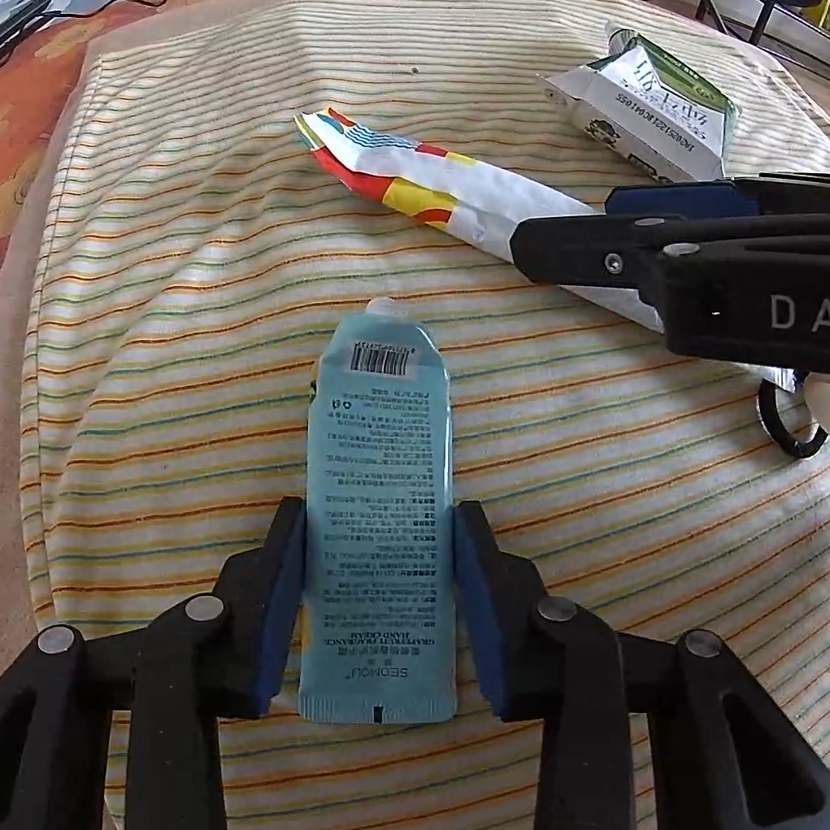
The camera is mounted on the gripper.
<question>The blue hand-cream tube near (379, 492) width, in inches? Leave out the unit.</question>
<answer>1.3</answer>
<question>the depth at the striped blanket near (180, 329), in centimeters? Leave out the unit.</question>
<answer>14.7</answer>
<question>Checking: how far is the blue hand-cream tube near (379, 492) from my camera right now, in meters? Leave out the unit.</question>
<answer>0.115</answer>
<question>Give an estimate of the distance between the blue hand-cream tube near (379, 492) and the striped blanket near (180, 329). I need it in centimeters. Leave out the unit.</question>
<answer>8.1</answer>
